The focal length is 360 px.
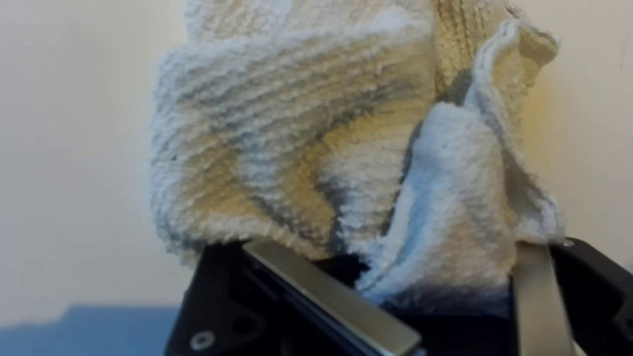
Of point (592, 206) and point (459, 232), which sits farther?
point (592, 206)

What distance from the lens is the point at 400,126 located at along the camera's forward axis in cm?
10.9

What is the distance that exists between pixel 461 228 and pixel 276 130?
0.056 meters

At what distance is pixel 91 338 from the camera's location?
0.407ft

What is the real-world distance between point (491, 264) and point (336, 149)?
52mm

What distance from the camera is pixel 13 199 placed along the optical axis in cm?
11.9

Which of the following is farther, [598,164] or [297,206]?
[598,164]

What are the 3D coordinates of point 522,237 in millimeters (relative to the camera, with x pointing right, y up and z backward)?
(59, -17, -104)

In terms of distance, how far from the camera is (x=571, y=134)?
0.521 ft

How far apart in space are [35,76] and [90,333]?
0.088 meters

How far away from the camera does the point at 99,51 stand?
0.409 feet

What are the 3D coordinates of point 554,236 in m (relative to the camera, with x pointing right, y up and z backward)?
(0.067, -0.016, -0.104)

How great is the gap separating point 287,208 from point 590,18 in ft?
0.538

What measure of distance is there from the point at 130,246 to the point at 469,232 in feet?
0.359

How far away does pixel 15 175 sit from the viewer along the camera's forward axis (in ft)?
0.392

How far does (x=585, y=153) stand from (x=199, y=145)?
0.161 meters

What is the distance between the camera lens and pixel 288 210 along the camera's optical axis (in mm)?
109

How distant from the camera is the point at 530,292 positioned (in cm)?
8.6

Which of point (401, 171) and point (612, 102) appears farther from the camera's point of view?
point (612, 102)

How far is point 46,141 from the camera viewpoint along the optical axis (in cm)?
12.1

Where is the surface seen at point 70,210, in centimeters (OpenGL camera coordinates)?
(-8.4, -1.1, -12.2)
